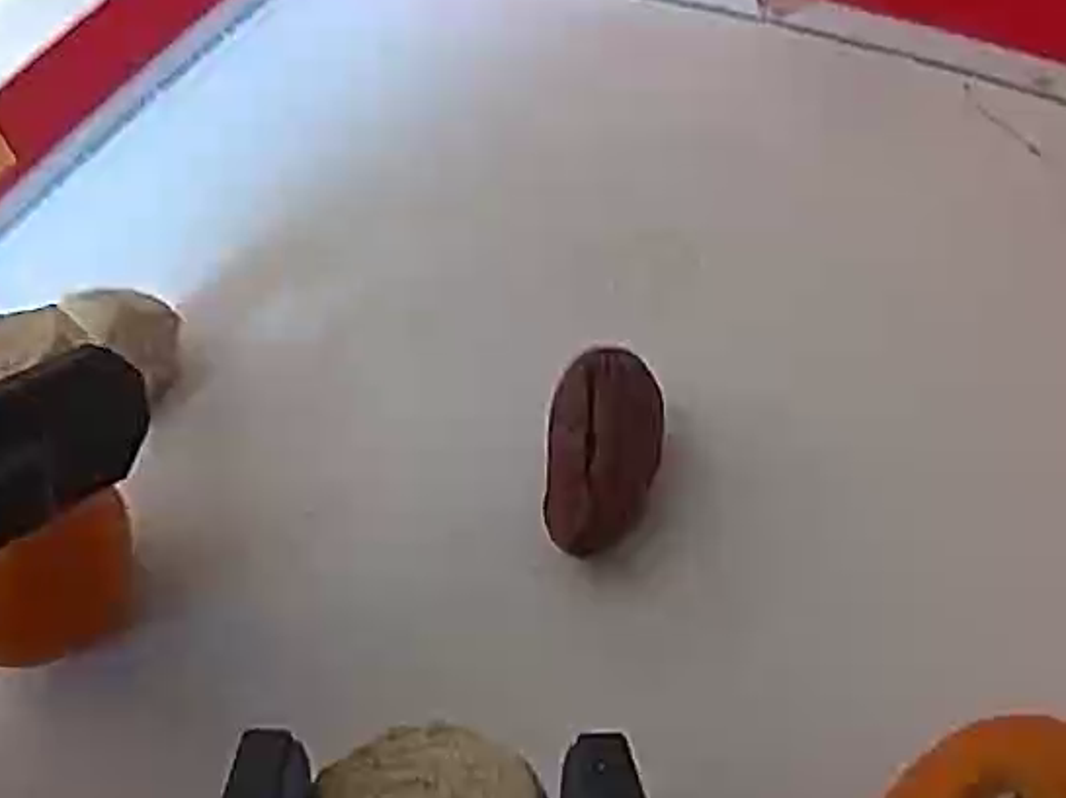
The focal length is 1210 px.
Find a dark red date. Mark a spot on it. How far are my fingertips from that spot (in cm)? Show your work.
Where the fingertips would meet: at (444, 786), depth: about 12.9 cm
Dark red date: at (600, 449), depth: about 16.0 cm
Ahead = object depth - fingertip depth = 16.0 - 12.9 = 3.1 cm
Right of the fingertips: about 2.1 cm
Down from the fingertips: about -3.7 cm
Total distance = sqrt(ahead^2 + right^2 + down^2) = sqrt(3.1^2 + 2.1^2 + (-3.7)^2) = 5.3 cm
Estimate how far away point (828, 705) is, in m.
0.142
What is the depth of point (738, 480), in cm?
16.7
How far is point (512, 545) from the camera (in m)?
0.171
